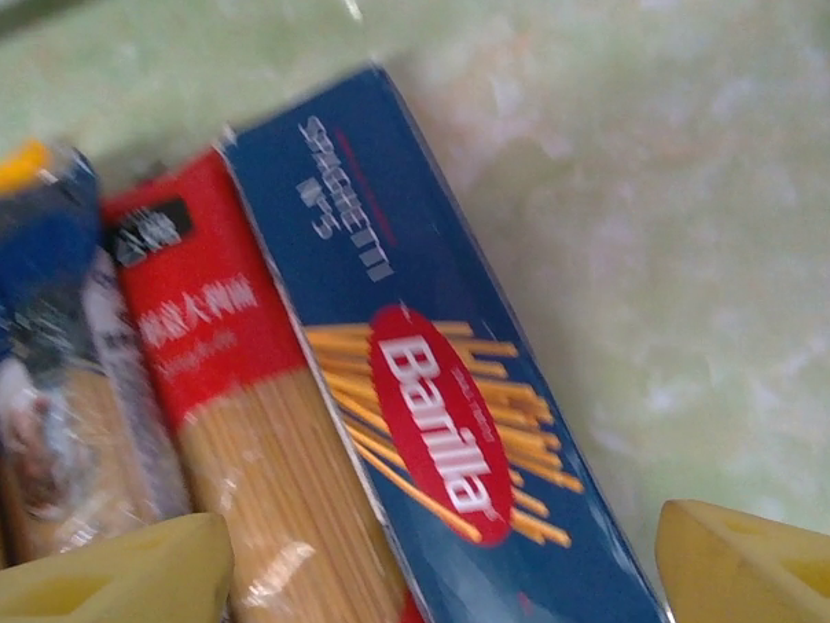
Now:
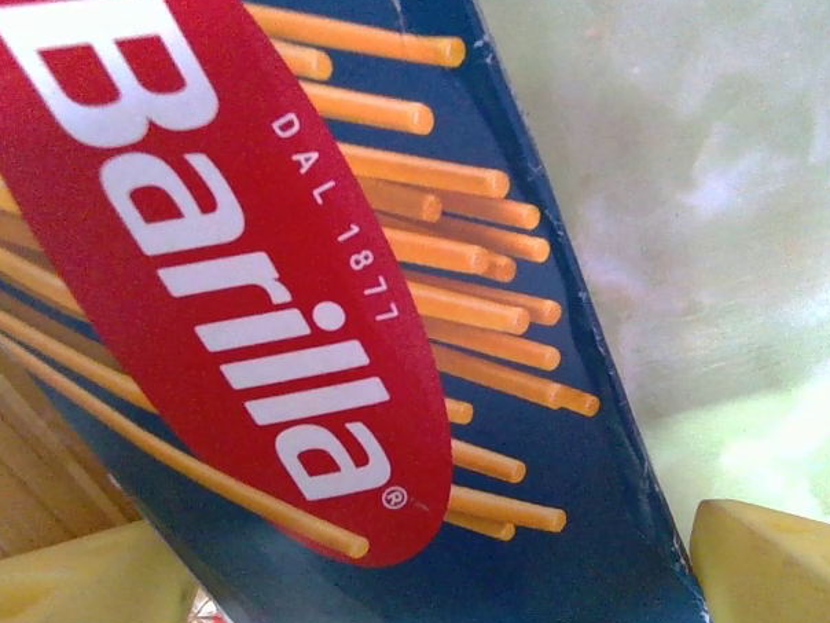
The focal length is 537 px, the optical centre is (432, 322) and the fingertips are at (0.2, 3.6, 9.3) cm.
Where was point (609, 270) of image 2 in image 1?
[608, 438]
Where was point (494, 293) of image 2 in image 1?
[531, 435]
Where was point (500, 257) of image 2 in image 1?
[533, 421]
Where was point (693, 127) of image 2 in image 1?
[643, 369]
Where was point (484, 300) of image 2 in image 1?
[527, 437]
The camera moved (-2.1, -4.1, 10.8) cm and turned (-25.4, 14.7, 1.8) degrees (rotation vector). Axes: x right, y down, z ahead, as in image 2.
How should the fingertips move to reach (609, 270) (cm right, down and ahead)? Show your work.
Match in image 1: (608, 438)
Lens distortion: small
Corrected for the turn = (608, 438) rotated by (25.4, -14.7, -1.8) degrees = (463, 192)
Parallax in x = 463 - 609 = -146 px
Pixels from centre = 463 - 432 = 31 px
Depth = (focal length * move right - pixels from centre * move ahead) / parallax = (537 * (-2.1) - 31 * 10.8) / (-146) = (-1127.7 - 334.8) / (-146) = -1462.5 / (-146) = 10.0 cm
Right of the camera = (x - centre x) * depth / focal length = (609 - 432) * 10.0 / 537 = 3.3 cm
Down from the camera = (y - centre y) * depth / focal length = (270 - 322) * 10.0 / 537 = -1.0 cm
From the fingertips = (right, down, depth) - fingertips = (3.3, -1.0, 10.0) - (0.2, 3.6, 9.3) = (3.1, -4.6, 0.7) cm
Between the fingers? no
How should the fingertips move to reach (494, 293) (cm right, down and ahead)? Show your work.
Match in image 1: (531, 435)
Lens distortion: small
Corrected for the turn = (531, 435) rotated by (25.4, -14.7, -1.8) degrees = (390, 191)
Parallax in x = 390 - 494 = -104 px
Pixels from centre = 390 - 432 = -42 px
Depth = (focal length * move right - pixels from centre * move ahead) / parallax = (537 * (-2.1) - (-42) * 10.8) / (-104) = (-1127.7 - (-453.6)) / (-104) = -674.1 / (-104) = 6.5 cm
Right of the camera = (x - centre x) * depth / focal length = (494 - 432) * 6.5 / 537 = 0.8 cm
Down from the camera = (y - centre y) * depth / focal length = (293 - 322) * 6.5 / 537 = -0.4 cm
From the fingertips = (right, down, depth) - fingertips = (0.8, -0.4, 6.5) - (0.2, 3.6, 9.3) = (0.6, -4.0, -2.8) cm
Between the fingers? no
